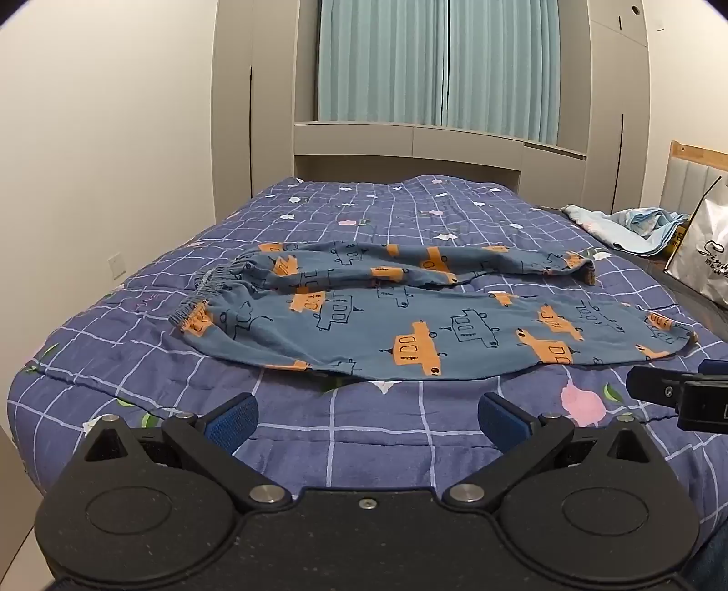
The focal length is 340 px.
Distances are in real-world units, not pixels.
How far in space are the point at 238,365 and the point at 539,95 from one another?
108.31 inches

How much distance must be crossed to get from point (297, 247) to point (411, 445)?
0.446 metres

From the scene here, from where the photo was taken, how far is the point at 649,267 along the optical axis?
0.788 meters

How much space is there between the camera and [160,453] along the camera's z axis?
3.09 inches

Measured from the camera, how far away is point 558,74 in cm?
183.2

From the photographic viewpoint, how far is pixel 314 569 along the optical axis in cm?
4.1

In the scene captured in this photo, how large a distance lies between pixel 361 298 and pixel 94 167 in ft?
4.425

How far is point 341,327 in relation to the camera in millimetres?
382

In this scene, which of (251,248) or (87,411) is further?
(251,248)

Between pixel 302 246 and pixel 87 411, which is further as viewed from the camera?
pixel 302 246

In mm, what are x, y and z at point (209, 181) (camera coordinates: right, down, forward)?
(-1018, -850, 1908)

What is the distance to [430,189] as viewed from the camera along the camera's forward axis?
1258 millimetres

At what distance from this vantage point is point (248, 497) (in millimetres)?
58

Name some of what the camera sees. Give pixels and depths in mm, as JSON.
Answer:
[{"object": "purple checked quilt", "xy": [410, 436], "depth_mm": 235}]

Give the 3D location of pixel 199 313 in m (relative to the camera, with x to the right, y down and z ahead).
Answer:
(-0.189, 0.000, 0.349)

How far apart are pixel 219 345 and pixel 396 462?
0.677ft

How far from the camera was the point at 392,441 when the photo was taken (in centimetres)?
22.9
